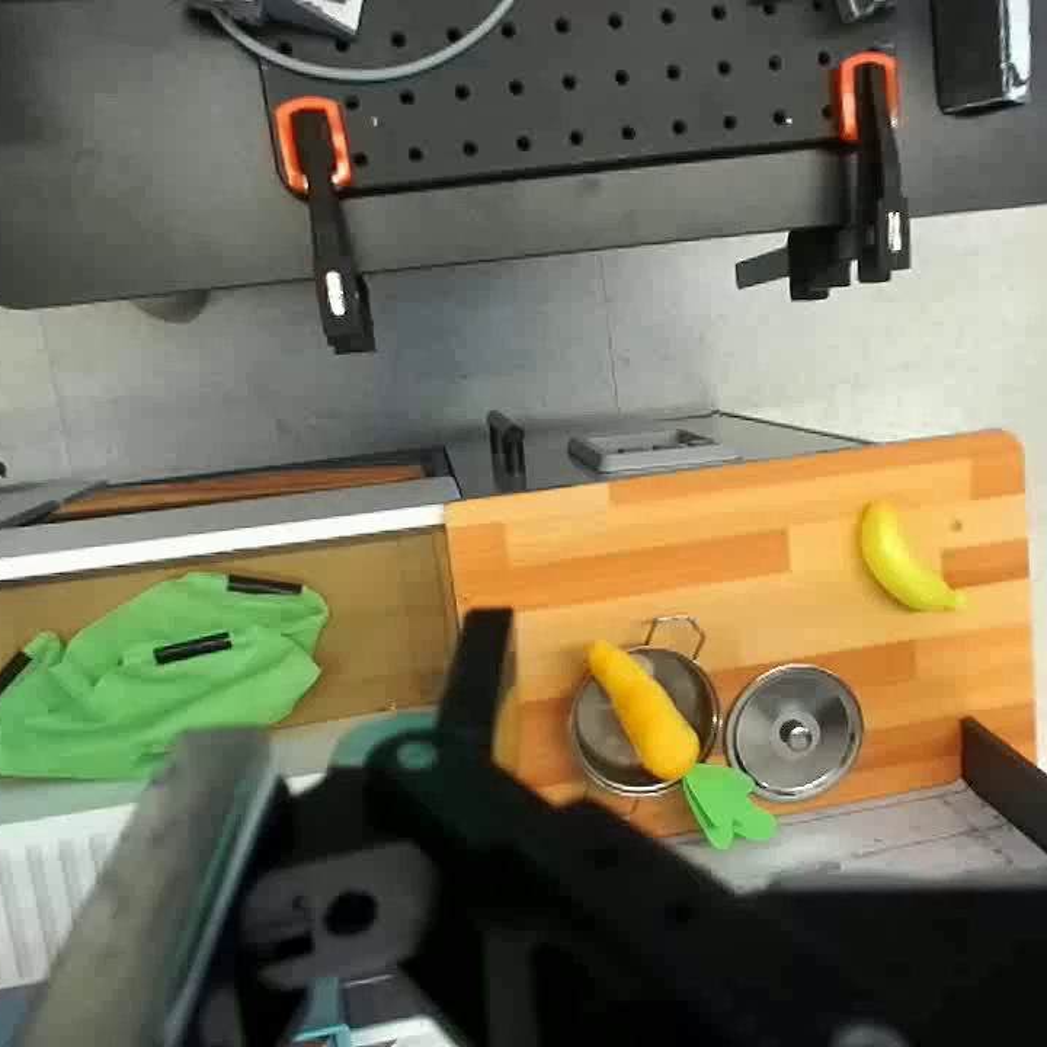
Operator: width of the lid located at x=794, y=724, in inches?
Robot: around 3.5 in
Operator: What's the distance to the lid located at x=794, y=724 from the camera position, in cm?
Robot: around 72.9 cm
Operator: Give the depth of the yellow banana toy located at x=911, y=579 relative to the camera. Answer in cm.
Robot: around 70.8 cm
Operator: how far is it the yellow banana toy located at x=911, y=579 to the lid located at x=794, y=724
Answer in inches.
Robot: around 5.0 in
